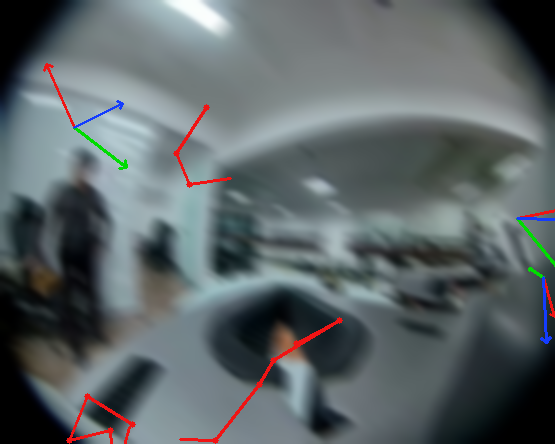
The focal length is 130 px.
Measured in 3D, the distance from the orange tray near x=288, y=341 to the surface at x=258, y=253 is 6.75 metres.
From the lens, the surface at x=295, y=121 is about 1.30 metres away.
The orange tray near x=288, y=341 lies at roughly 0.25 metres from the camera.
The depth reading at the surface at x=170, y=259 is 2.70 metres.
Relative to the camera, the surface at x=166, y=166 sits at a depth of 2.91 metres.
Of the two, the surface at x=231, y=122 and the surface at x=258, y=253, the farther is the surface at x=258, y=253.
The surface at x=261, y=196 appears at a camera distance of 4.90 metres.
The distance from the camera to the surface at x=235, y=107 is 1.95 metres.
